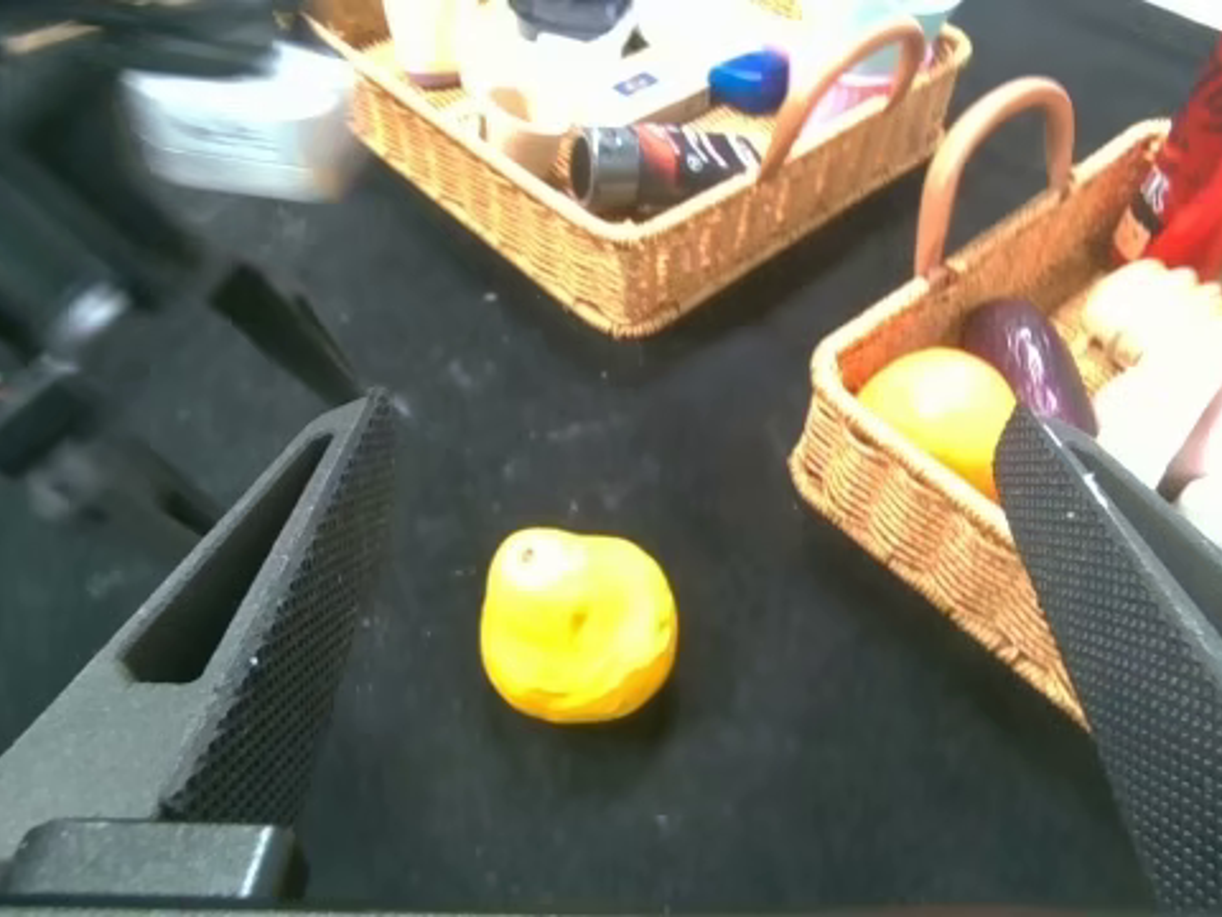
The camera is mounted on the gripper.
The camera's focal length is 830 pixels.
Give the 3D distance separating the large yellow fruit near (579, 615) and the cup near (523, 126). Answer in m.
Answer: 0.351 m
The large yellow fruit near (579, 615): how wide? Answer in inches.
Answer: 2.7 in
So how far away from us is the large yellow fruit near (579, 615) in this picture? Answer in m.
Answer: 0.274 m
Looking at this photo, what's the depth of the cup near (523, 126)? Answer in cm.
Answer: 50.7 cm
